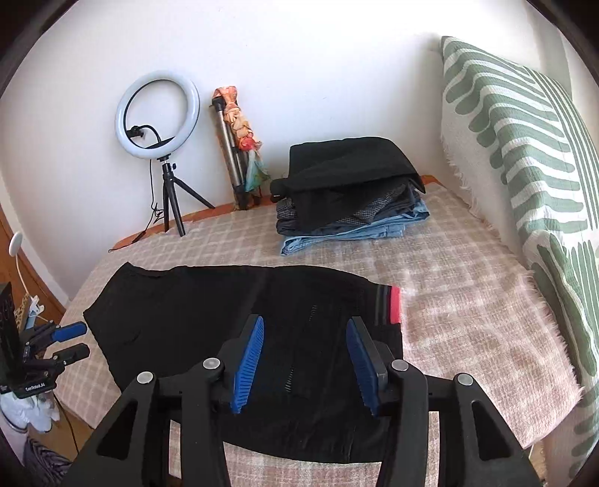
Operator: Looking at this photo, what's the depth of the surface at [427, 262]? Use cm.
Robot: 31.6
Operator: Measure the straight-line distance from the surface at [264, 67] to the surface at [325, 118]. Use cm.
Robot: 20.6
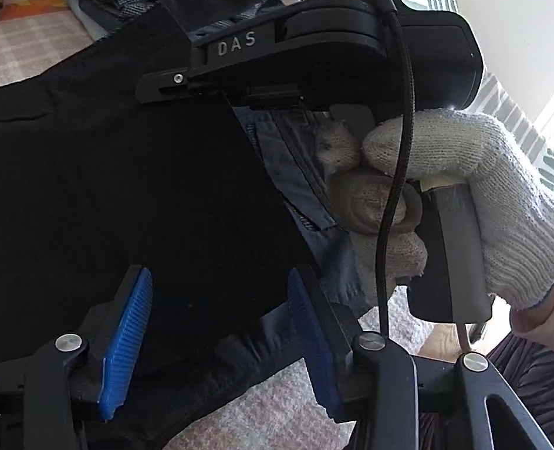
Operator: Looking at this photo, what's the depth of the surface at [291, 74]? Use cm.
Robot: 13.4
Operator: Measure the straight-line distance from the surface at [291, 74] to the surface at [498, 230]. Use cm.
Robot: 10.5
